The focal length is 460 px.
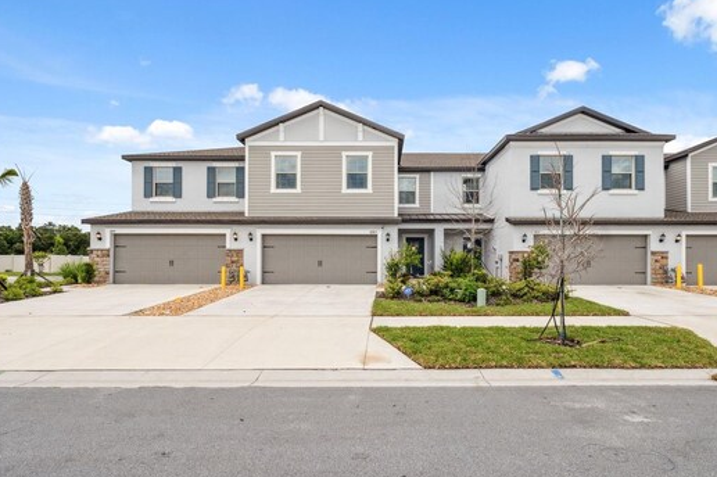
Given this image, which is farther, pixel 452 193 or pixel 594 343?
pixel 452 193

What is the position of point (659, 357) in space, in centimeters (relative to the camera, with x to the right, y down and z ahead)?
(435, 171, 634)

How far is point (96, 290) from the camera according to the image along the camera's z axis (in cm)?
1695

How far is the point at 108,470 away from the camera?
3521mm

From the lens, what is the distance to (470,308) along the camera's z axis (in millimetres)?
11388

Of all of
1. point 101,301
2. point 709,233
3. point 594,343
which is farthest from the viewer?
point 709,233

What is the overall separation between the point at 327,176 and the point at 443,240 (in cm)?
643

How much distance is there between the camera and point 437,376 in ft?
19.3

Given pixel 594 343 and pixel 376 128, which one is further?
pixel 376 128

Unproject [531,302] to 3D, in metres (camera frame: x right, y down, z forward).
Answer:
(4.74, 1.76, 12.24)

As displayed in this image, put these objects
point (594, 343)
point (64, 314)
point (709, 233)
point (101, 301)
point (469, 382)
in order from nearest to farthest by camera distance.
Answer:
point (469, 382), point (594, 343), point (64, 314), point (101, 301), point (709, 233)

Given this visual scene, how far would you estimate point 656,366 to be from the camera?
605 centimetres

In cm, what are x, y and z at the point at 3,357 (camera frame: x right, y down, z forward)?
(-533, 179, 717)

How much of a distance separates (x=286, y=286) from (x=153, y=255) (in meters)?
5.83

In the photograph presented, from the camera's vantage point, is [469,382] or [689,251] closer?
[469,382]

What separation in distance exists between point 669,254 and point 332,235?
13460 millimetres

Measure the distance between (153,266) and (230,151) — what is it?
6328 mm

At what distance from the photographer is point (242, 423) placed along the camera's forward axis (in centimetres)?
444

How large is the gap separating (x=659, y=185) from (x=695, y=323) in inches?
432

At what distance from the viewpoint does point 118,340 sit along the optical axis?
8227 mm

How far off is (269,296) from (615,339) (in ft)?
33.7

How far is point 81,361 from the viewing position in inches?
271

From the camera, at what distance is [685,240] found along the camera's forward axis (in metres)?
17.6
